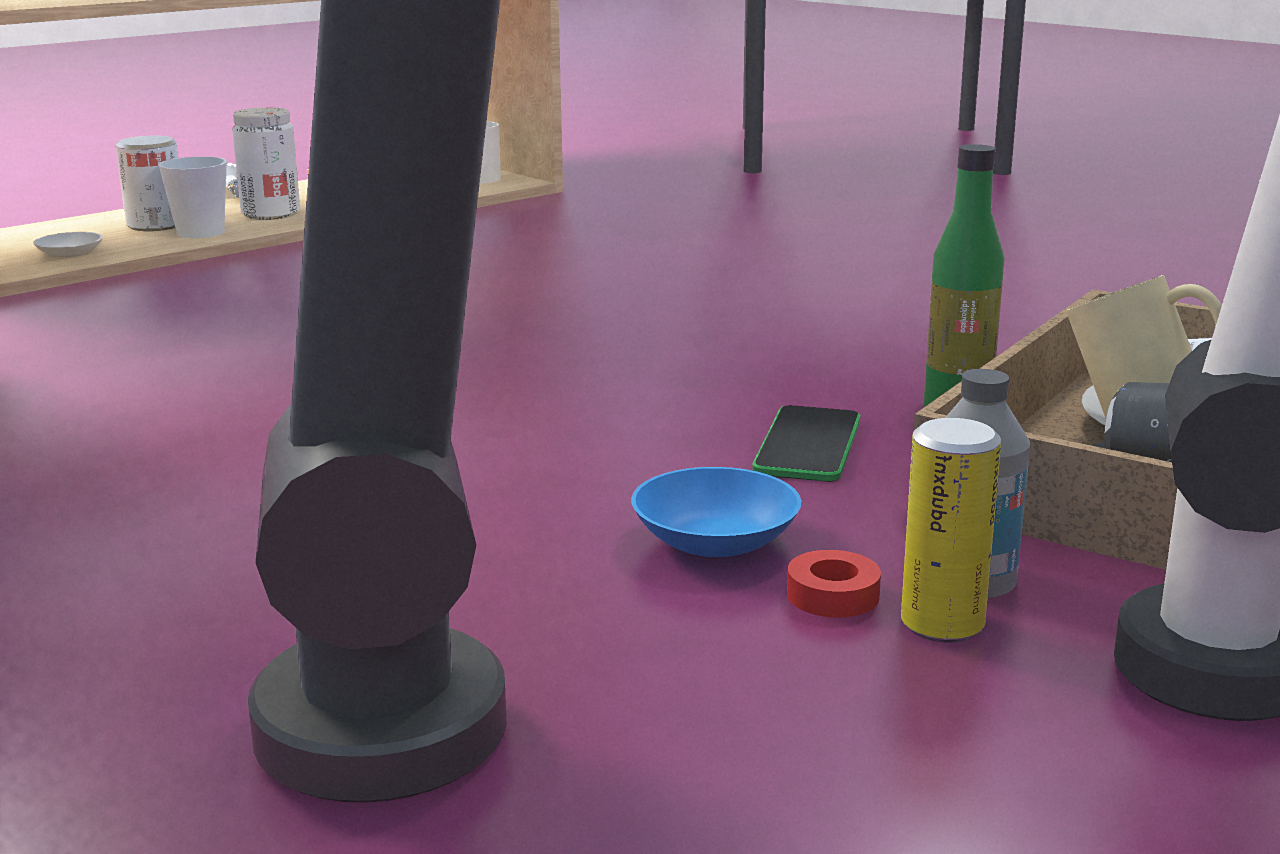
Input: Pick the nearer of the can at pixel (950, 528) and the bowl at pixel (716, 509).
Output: the can
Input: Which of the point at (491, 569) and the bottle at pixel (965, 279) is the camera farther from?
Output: the bottle at pixel (965, 279)
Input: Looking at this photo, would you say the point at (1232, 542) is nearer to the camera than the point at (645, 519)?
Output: yes
